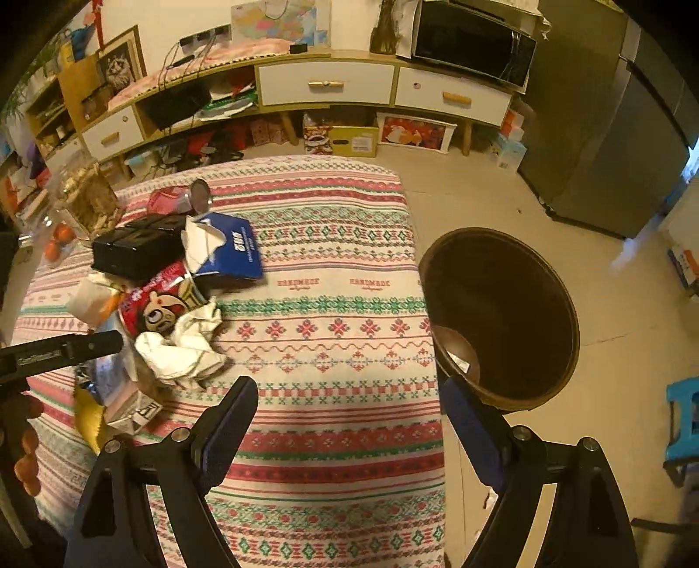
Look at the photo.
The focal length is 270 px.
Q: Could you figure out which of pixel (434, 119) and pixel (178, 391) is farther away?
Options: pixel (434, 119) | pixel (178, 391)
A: pixel (434, 119)
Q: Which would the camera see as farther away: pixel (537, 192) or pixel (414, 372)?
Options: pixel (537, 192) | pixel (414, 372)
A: pixel (537, 192)
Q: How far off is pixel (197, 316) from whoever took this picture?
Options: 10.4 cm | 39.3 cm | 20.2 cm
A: 20.2 cm
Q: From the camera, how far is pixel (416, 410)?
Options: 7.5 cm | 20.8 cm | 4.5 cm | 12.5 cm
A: 20.8 cm
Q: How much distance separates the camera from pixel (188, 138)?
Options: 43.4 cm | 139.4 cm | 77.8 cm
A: 77.8 cm
